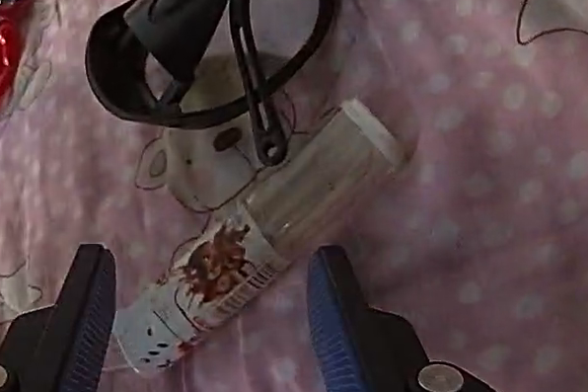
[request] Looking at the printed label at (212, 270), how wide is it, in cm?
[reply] 1.8 cm
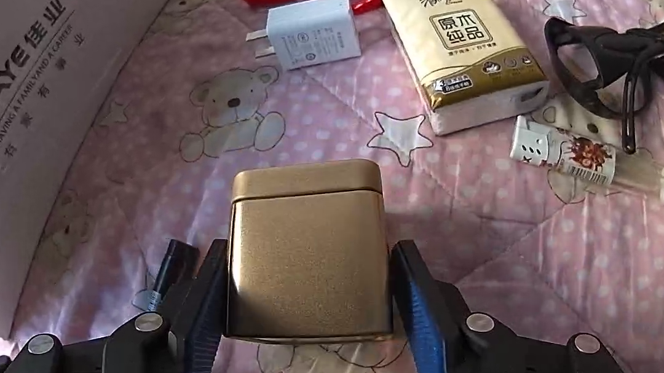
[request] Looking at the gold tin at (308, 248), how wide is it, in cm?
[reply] 4.5 cm
